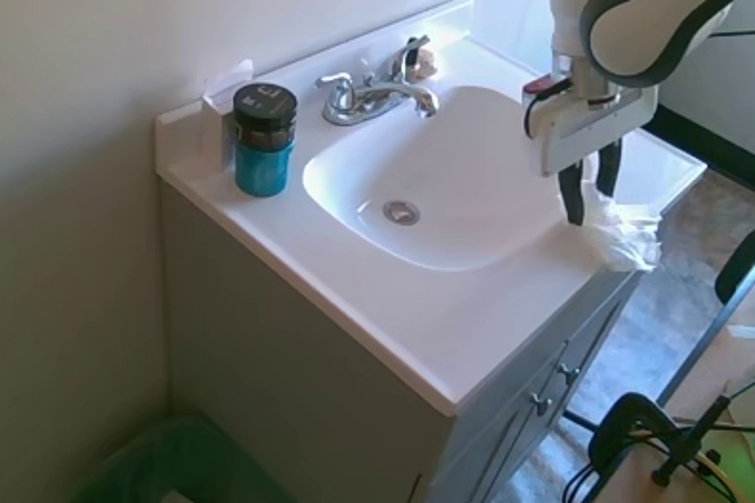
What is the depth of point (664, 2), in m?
0.637
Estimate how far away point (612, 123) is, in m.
0.867
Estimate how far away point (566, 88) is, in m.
0.821
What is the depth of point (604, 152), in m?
0.908
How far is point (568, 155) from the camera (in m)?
0.844
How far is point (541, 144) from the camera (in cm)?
81.4
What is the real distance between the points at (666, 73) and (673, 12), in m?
0.057
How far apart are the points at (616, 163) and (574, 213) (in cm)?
7.8
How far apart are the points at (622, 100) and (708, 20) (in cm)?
24.0
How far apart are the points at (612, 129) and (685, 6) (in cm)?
25.2
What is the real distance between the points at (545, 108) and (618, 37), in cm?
15.8
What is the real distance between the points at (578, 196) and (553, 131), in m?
0.114
